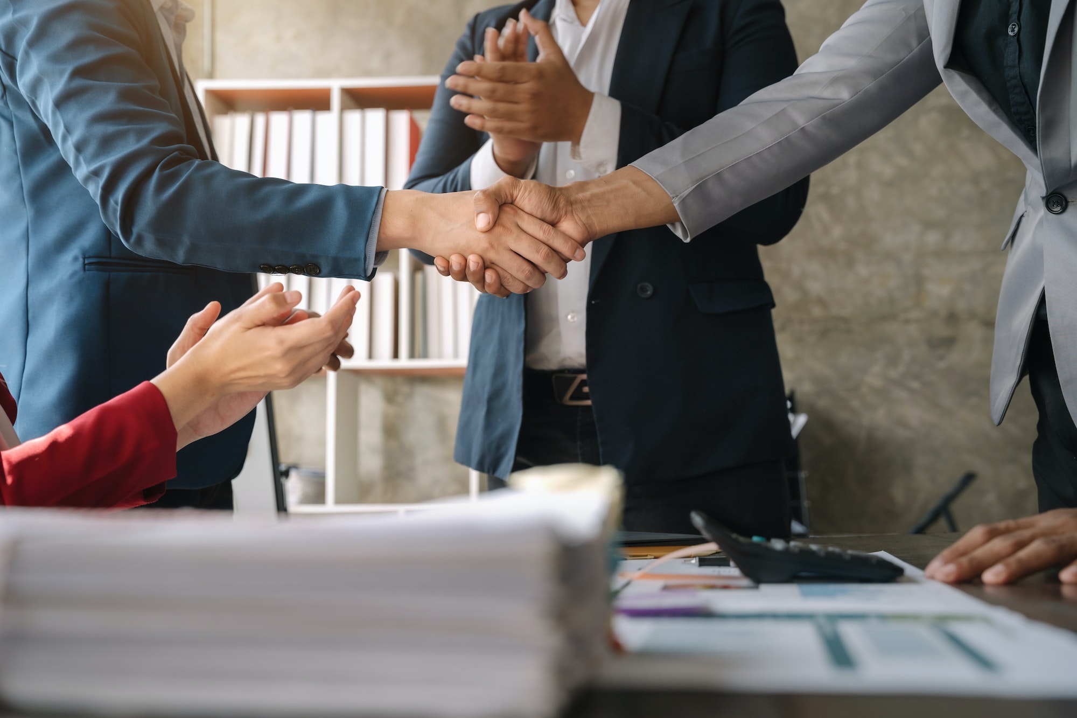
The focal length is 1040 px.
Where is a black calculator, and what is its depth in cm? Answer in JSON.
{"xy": [795, 558], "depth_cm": 87.3}
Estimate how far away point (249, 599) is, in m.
0.64
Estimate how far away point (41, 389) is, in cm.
130.9
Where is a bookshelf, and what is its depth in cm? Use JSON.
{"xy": [397, 266], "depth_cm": 301.4}
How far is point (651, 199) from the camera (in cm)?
134.9
